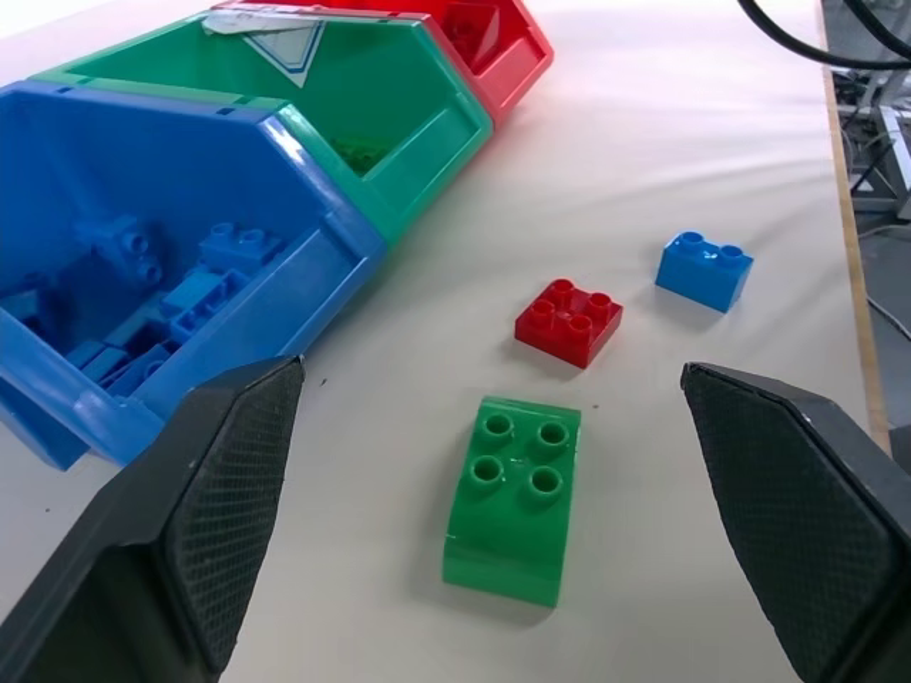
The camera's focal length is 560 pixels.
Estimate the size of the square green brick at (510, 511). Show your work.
True size ~ 5.7 cm
Edge pixels: (498, 593), (526, 403)
Apparent size = sqrt((526 - 498)**2 + (593 - 403)**2) = 192 px
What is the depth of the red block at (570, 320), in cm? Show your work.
True size ~ 3.2 cm
Edge pixels: (531, 303), (608, 338)
Apparent size = sqrt((608 - 531)**2 + (338 - 303)**2) = 85 px
Distance = focal length * true size / apparent size = 560 * 3.2 / 85 = 21.1 cm
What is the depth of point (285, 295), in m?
0.187
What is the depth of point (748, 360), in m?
0.217
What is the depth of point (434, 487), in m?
0.187
